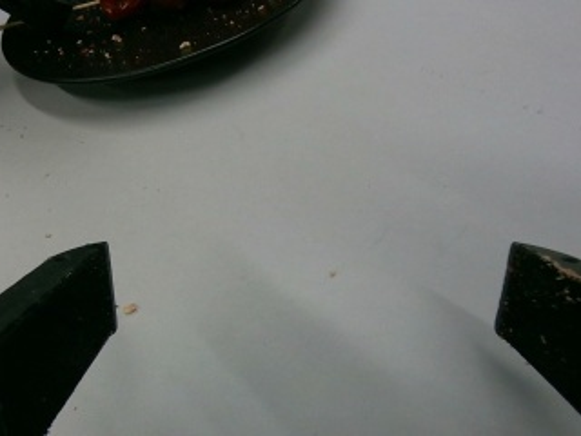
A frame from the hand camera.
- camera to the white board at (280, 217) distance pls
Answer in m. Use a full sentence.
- The distance between the camera and the white board at (280, 217) comes out to 0.144 m.
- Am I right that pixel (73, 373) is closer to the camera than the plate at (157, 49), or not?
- yes
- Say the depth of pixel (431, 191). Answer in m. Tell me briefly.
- In camera coordinates, pixel (431, 191) has a depth of 0.141 m.
